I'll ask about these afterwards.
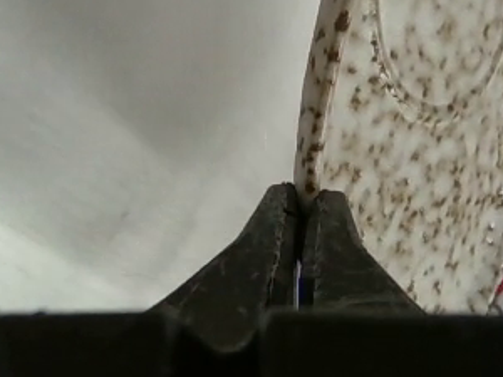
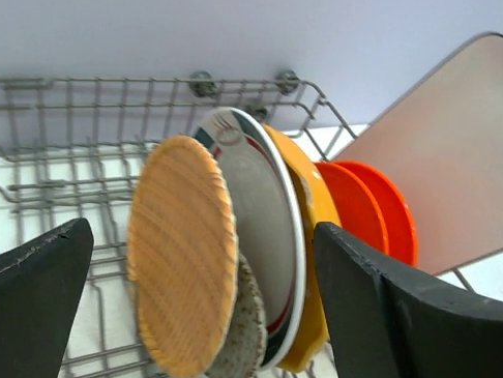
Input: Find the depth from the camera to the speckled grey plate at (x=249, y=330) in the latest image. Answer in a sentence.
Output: It's about 25.7 centimeters away.
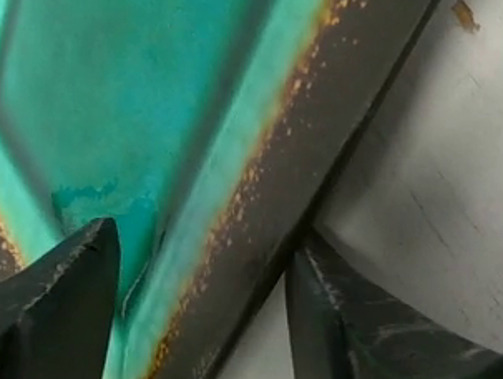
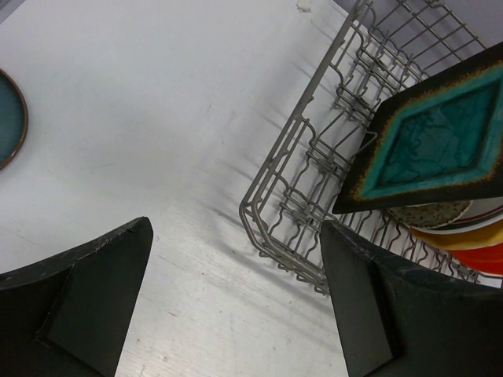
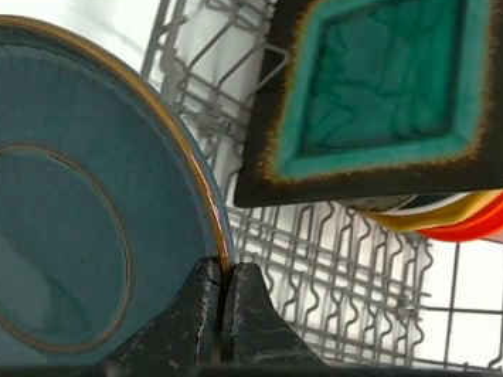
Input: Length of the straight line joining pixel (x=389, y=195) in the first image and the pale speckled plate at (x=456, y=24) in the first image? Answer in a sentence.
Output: I get 5.1 centimeters.
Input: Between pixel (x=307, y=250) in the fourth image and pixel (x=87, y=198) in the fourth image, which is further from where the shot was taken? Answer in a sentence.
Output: The farther one is pixel (x=307, y=250) in the fourth image.
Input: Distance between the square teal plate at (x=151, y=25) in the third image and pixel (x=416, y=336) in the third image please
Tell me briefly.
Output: About 11.3 centimeters, straight-line.
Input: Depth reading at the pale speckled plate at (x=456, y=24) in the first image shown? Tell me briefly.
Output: Maybe 17.4 centimeters.
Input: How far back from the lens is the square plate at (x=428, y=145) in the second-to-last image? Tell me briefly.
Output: 34.6 centimeters, roughly.
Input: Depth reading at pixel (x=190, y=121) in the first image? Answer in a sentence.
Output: It's roughly 23.2 centimeters from the lens.
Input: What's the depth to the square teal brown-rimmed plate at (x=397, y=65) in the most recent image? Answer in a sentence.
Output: The depth is 38.2 centimeters.
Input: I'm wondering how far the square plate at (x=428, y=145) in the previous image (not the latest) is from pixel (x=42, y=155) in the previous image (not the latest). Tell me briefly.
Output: Straight line: 41.8 centimeters.
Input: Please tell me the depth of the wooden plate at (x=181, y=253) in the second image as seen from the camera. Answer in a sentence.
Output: The wooden plate at (x=181, y=253) in the second image sits about 29.8 centimeters away.
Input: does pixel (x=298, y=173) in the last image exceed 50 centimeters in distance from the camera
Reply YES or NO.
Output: NO.
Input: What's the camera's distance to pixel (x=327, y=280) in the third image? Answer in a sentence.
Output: That's 10.4 centimeters.
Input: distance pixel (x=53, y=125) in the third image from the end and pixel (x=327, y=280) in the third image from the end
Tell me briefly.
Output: Best guess: 13.3 centimeters.
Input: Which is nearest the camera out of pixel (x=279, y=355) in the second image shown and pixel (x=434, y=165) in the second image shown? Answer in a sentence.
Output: Pixel (x=279, y=355) in the second image shown is in front.
